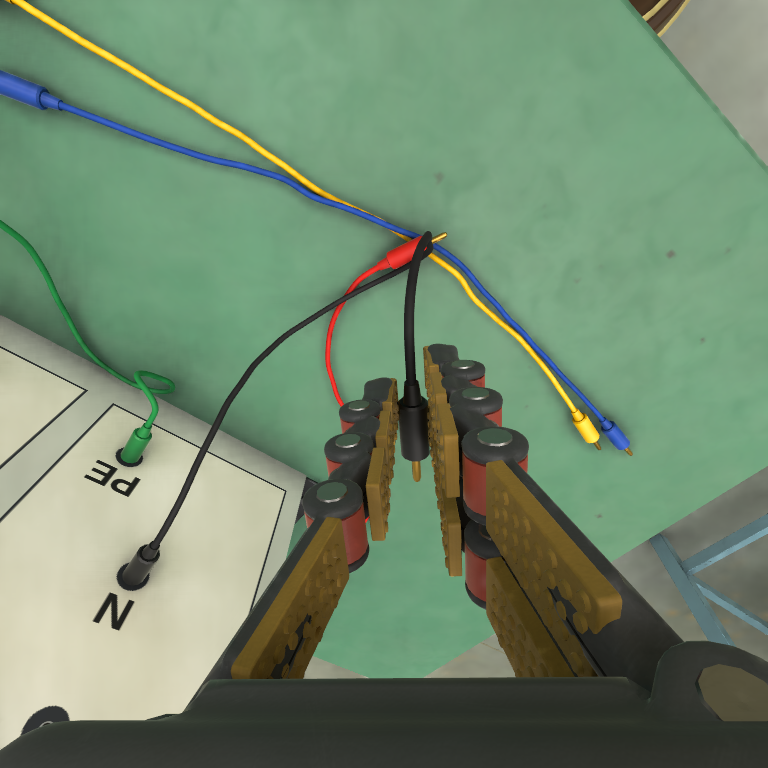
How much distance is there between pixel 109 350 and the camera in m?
0.361

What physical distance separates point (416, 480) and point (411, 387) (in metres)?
0.051

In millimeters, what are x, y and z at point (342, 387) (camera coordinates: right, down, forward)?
(-35, 3, 374)

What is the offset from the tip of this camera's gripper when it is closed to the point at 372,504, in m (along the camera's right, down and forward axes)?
(-0.014, 0.019, -0.055)

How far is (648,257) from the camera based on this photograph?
0.310 metres

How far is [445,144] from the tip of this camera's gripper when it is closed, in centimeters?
19.8

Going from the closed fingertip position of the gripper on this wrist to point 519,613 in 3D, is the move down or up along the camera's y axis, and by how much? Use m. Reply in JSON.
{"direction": "down", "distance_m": 0.034}

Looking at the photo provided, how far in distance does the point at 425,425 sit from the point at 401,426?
10 mm

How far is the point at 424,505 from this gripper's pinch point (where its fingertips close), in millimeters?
301

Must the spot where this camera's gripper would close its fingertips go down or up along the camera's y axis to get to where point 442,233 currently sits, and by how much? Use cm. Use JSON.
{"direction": "up", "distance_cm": 11.2}

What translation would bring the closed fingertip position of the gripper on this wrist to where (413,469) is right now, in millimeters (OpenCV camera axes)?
(3, 27, 32)

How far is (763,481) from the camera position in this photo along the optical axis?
1556 mm

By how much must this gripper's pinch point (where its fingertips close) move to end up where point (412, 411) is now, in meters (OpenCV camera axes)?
(0.001, -0.001, 0.010)

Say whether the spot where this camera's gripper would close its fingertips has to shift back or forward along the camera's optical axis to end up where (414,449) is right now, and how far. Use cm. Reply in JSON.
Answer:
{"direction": "forward", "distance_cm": 2.0}

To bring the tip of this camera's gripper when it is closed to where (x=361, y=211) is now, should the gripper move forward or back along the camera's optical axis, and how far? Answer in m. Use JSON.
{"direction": "forward", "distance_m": 0.124}

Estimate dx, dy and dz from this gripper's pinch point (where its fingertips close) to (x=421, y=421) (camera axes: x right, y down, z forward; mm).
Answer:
(5, 3, 14)

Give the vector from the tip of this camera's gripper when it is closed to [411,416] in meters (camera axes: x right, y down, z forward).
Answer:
(0.000, 0.001, 0.012)

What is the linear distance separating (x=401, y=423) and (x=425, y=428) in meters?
0.010

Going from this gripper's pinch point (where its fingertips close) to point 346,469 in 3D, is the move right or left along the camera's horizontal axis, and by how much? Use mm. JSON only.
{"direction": "left", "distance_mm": 21}

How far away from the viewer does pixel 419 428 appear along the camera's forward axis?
183mm
